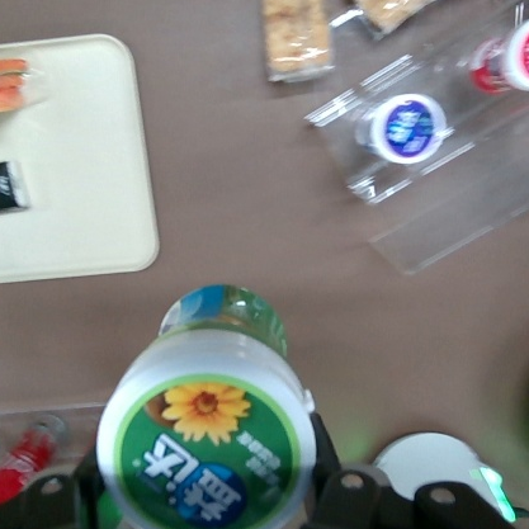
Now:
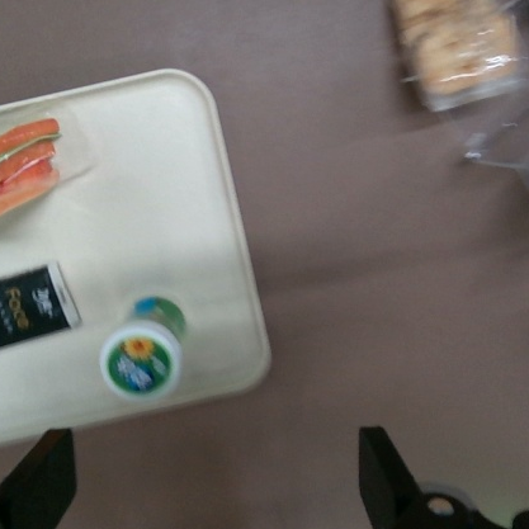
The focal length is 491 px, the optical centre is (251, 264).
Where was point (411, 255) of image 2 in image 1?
[268, 190]
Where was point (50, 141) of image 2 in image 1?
[19, 74]
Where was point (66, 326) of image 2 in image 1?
[16, 205]
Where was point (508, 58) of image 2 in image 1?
[321, 50]
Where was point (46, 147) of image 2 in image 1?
[16, 78]
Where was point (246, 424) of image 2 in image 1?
[139, 300]
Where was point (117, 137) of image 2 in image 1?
[66, 78]
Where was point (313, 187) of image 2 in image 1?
[200, 130]
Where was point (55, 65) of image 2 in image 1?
[29, 23]
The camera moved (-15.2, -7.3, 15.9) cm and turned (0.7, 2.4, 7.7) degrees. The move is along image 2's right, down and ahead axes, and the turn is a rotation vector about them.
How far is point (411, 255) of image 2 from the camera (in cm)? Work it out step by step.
Same point in image 1: (268, 190)
Lens distortion: small
Corrected for the turn = (268, 190) rotated by (-0.7, -2.4, -7.7) degrees = (238, 196)
Parallax in x = 238 - 411 = -173 px
Pixels from centre = 238 - 251 = -13 px
Depth = (focal length · move right - pixels from centre · move ahead) / parallax = (491 · (-15.2) - (-13) · 15.9) / (-173) = (-7463.2 - (-206.7)) / (-173) = -7256.5 / (-173) = 41.9 cm
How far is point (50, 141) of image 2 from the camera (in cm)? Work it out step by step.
Same point in image 1: (19, 74)
Lens distortion: small
Corrected for the turn = (19, 74) rotated by (-0.7, -2.4, -7.7) degrees = (-29, 111)
Parallax in x = -29 - 50 = -79 px
Pixels from centre = -29 - 251 = -280 px
Depth = (focal length · move right - pixels from centre · move ahead) / parallax = (491 · (-15.2) - (-280) · 15.9) / (-79) = (-7463.2 - (-4452)) / (-79) = -3011.2 / (-79) = 38.1 cm
